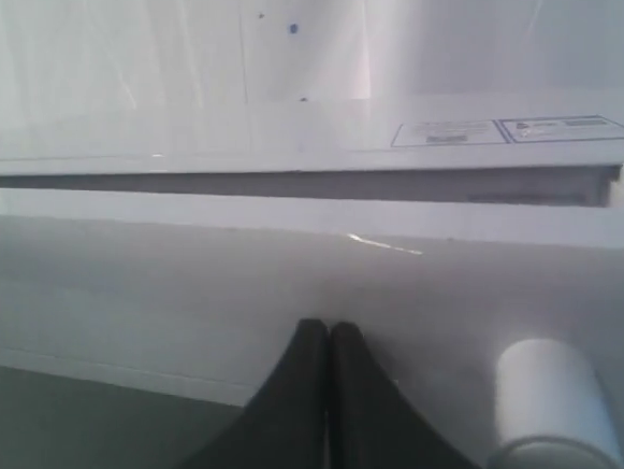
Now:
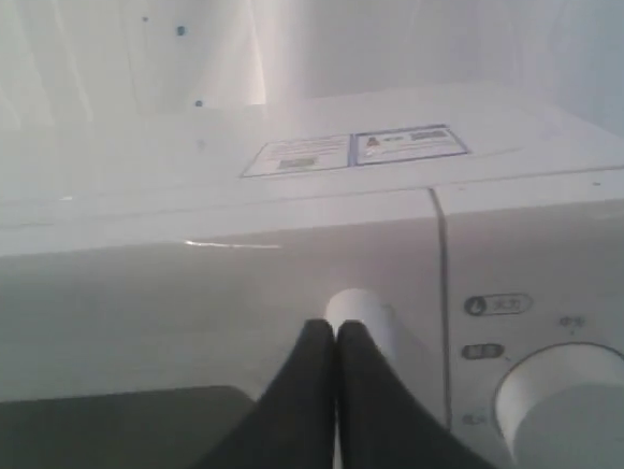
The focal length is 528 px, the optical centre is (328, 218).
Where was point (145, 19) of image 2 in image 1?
[261, 16]
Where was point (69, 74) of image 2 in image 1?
[186, 69]
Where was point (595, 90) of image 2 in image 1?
out of view
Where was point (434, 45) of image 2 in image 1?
[552, 44]
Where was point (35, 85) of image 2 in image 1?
[155, 78]
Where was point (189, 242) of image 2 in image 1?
moved
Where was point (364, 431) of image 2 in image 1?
on the gripper
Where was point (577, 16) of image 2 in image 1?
out of view
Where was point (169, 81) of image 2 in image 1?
[278, 77]
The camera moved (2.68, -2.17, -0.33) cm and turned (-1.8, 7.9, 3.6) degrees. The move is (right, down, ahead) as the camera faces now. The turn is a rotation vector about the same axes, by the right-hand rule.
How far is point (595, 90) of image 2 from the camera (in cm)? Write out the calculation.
Same point in image 1: out of view, so can't triangulate
Depth ≈ 57.6 cm
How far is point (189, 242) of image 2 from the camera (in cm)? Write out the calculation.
Same point in image 1: it moved, so can't triangulate
Depth ≈ 15.7 cm
